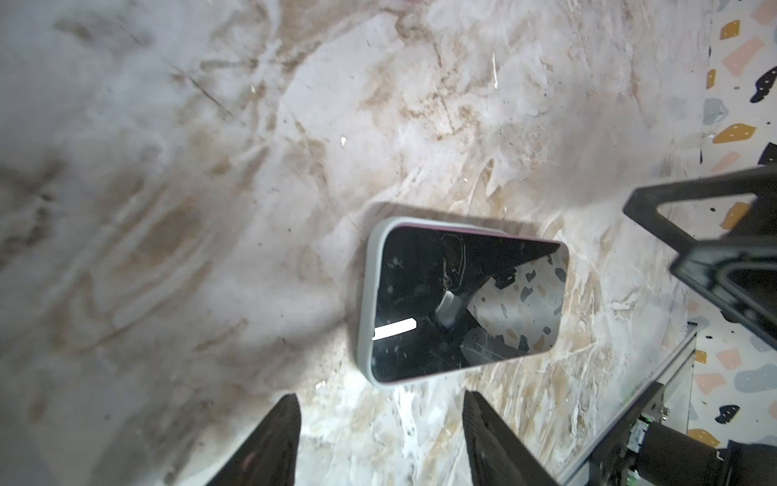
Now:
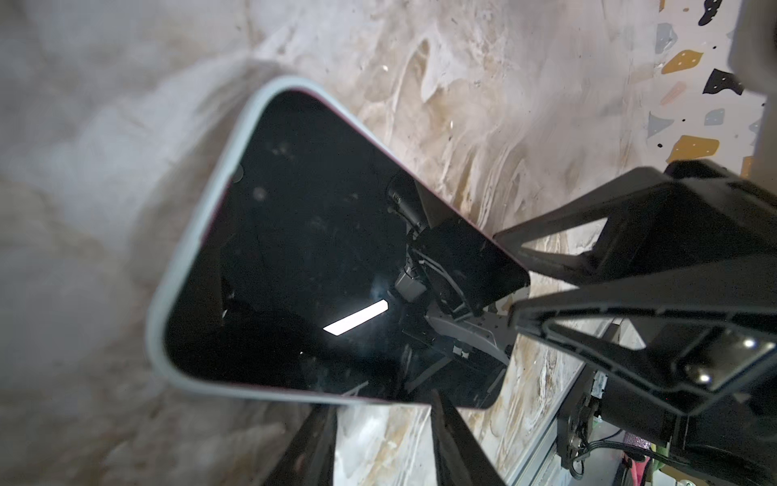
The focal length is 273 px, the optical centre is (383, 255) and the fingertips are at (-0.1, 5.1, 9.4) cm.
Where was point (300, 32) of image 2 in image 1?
[424, 168]
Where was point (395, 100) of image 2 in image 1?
[470, 198]
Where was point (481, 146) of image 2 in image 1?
[526, 222]
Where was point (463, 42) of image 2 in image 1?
[516, 155]
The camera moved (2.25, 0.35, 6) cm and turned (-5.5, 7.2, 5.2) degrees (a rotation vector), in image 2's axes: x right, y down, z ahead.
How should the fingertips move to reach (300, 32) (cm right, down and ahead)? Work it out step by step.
Same point in image 1: (424, 168)
Lens distortion: small
Without the rotation = (424, 168) rotated by (5.5, -7.2, -5.2) degrees = (381, 137)
Parallax in y = 137 − 32 = 105 px
Pixels from centre = 137 − 255 = -118 px
Depth = (focal length × move down − pixels from centre × move ahead) / parallax = (273 × 0.35 − (-118) × 6) / 105 = (95.55 − (-708)) / 105 = 803.55 / 105 = 7.7 cm
Right of the camera ≈ -2.3 cm
Down from the camera ≈ -5.9 cm
From the fingertips = (right, down, depth) − fingertips = (-2.3, -5.9, 7.7) − (-0.1, 5.1, 9.4) = (-2.2, -11.0, -1.7) cm
Between the fingers? no
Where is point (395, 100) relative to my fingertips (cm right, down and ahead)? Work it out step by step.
Same point in image 1: (470, 198)
Lens distortion: small
Without the rotation = (470, 198) rotated by (5.5, -7.2, -5.2) degrees = (429, 166)
Parallax in y = 166 − 100 = 66 px
Pixels from centre = 166 − 255 = -89 px
Depth = (focal length × move down − pixels from centre × move ahead) / parallax = (273 × 0.35 − (-89) × 6) / 66 = (95.55 − (-534)) / 66 = 629.55 / 66 = 9.5 cm
Right of the camera ≈ 0.4 cm
Down from the camera ≈ -5.1 cm
From the fingertips = (right, down, depth) − fingertips = (0.4, -5.1, 9.5) − (-0.1, 5.1, 9.4) = (0.5, -10.2, 0.1) cm
Between the fingers? no
